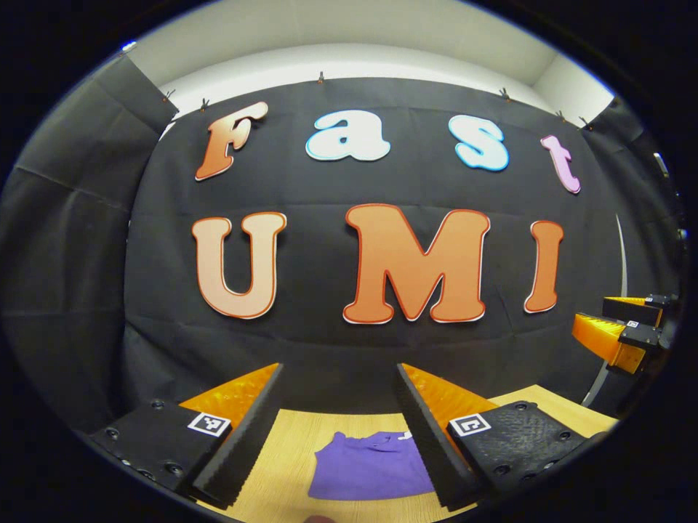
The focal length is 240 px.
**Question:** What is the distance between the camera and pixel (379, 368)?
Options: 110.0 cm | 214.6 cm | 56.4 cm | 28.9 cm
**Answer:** 28.9 cm

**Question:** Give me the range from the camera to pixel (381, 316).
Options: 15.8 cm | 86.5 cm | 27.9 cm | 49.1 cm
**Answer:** 27.9 cm

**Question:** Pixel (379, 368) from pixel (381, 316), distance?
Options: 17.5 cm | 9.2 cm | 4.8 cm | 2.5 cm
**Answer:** 9.2 cm

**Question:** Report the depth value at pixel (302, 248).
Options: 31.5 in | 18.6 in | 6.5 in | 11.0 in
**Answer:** 11.0 in

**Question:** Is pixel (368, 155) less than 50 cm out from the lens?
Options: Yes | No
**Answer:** Yes

